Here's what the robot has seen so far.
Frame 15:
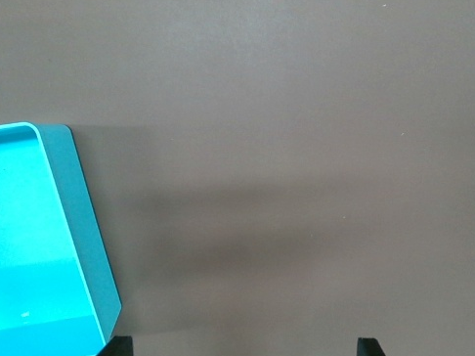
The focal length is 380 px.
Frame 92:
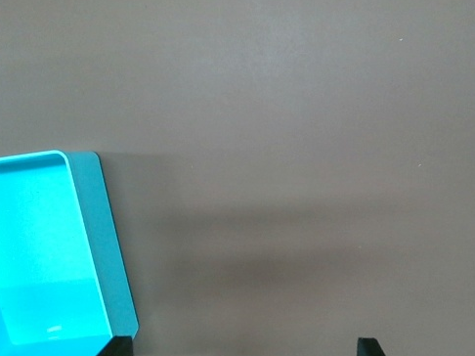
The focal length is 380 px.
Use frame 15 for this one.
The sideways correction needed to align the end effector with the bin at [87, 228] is 24.8 centimetres to the left.
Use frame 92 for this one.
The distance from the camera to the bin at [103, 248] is 53.6 centimetres.
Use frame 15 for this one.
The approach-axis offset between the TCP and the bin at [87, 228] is 36.6 centimetres.
